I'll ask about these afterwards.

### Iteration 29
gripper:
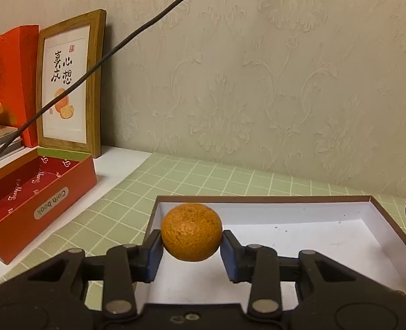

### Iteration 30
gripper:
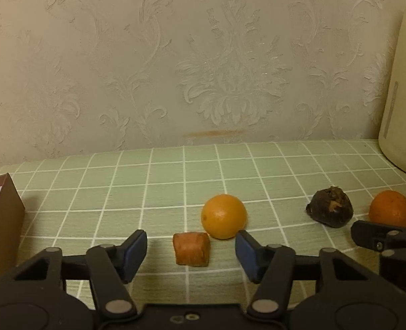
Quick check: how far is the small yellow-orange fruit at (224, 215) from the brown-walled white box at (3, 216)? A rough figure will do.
18cm
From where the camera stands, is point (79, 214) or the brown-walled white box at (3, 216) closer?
The brown-walled white box at (3, 216)
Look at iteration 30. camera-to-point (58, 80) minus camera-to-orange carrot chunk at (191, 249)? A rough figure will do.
12cm
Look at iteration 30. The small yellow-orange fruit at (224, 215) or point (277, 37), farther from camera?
Point (277, 37)
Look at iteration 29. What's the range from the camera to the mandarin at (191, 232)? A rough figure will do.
13cm
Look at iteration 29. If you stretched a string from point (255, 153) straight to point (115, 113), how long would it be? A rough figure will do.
35cm
